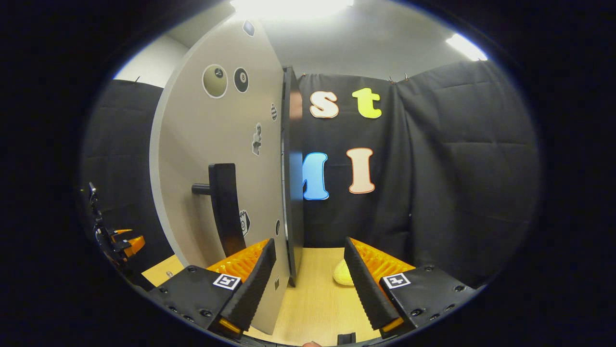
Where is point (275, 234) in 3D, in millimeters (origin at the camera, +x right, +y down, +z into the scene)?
(-74, 147, 320)

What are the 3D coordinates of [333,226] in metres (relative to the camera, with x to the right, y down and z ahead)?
(0.148, 0.335, 0.882)

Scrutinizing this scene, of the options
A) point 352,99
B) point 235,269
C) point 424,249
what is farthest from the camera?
point 352,99

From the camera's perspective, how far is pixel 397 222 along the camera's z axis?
33.83 inches

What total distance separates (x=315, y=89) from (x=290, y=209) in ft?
3.278

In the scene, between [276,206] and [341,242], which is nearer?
[276,206]

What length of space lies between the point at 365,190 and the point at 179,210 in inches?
36.18

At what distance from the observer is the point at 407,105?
86.9 cm

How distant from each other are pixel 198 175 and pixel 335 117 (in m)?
0.969

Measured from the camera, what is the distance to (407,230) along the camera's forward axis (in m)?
0.847

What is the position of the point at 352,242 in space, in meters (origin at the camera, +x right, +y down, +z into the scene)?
(0.040, 0.069, 0.127)

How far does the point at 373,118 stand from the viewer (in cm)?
93.7

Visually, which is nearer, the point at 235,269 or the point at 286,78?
the point at 235,269

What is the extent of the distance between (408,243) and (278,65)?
1.266 m

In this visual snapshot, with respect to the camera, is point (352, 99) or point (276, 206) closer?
point (276, 206)

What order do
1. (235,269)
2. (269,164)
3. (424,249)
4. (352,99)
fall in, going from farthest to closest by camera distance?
(352,99) > (424,249) > (269,164) > (235,269)

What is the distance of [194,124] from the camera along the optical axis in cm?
10.3

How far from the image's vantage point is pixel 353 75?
0.987 meters

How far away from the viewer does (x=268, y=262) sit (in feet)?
0.375

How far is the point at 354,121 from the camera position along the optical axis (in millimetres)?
933

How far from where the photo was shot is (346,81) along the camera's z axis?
38.40 inches

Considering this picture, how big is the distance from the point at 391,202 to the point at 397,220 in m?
0.156

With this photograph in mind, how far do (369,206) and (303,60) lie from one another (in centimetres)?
145.0
